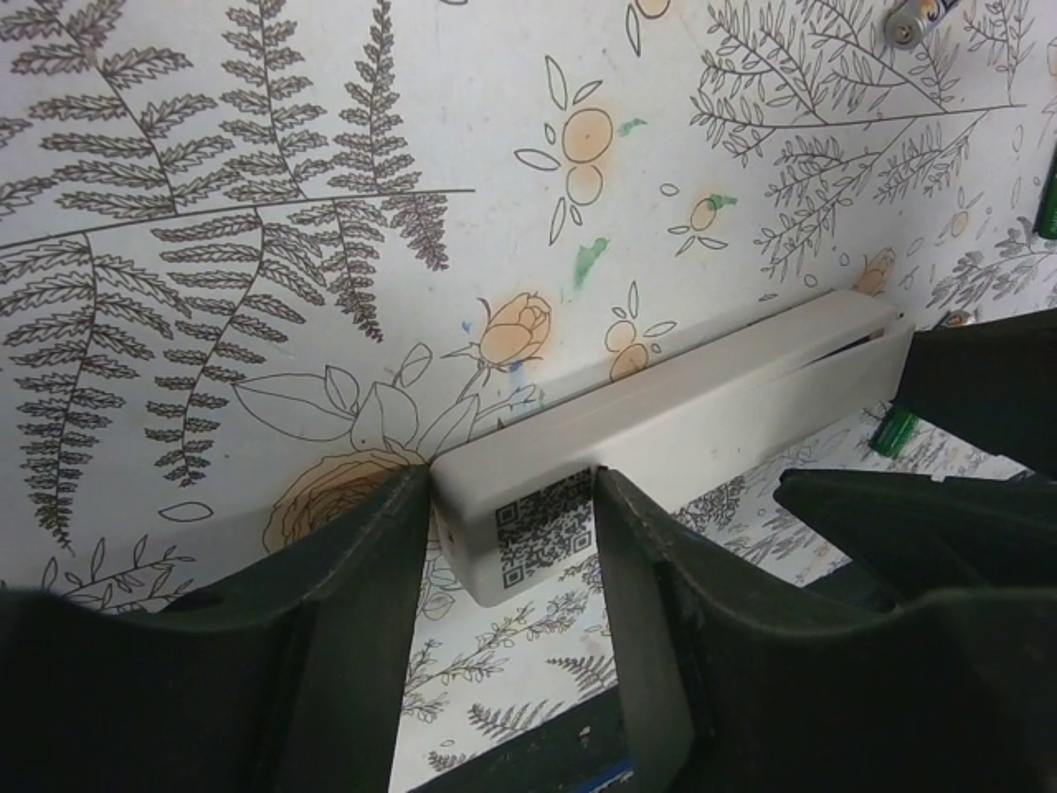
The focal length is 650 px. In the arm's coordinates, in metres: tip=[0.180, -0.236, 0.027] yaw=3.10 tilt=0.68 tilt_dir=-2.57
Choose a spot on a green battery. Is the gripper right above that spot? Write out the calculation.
Green battery: pixel (1047, 213)
Spot straight below the gripper: (509, 480)
Gap right in the image: about 0.254 m
Gap up in the image: about 0.030 m
Image right, in the arm's axes = (cos(yaw), sin(yaw)) = (cos(3.10), sin(3.10)) = (-0.999, 0.042)
Image up, in the arm's axes = (-sin(yaw), cos(yaw)) = (-0.042, -0.999)
Move = gap right * image right + gap up * image up = 0.254 * (-0.999, 0.042) + 0.030 * (-0.042, -0.999) = (-0.255, -0.019) m
New position = tip + move = (0.180, -0.236) + (-0.255, -0.019) = (-0.075, -0.255) m
Distance to move = sqrt((-0.255)^2 + (-0.019)^2) = 0.256 m
Lined up (within 0.02 m)? 0.256 >= 0.02, so no
